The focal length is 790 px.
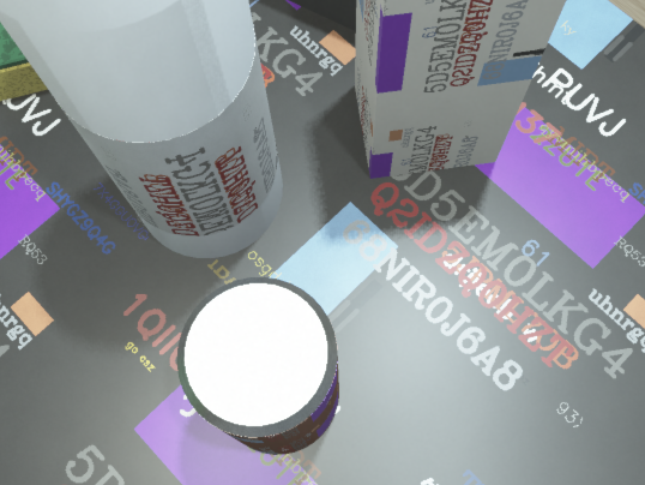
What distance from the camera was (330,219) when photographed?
467mm

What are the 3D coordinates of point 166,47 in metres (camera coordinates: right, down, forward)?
(-0.052, -0.064, 0.260)

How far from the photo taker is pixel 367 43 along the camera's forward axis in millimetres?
388

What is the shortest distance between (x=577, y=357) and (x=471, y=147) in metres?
0.132

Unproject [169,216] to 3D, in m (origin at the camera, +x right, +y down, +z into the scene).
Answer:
(-0.077, -0.013, 0.396)

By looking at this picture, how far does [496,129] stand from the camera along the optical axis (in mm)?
431

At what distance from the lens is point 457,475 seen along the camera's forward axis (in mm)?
419

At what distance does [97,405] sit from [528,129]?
0.300m

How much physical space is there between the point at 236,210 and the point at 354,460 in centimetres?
14.8

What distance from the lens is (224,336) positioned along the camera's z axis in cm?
32.2

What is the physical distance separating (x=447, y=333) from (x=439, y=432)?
5.5 centimetres

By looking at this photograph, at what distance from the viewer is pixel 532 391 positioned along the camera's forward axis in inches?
17.01

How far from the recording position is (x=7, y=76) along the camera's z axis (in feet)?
1.556

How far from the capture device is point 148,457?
0.427 m

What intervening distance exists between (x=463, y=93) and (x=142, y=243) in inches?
8.13

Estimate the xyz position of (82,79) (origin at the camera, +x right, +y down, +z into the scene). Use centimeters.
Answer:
(-8.2, -5.6, 27.0)

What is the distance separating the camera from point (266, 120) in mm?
379
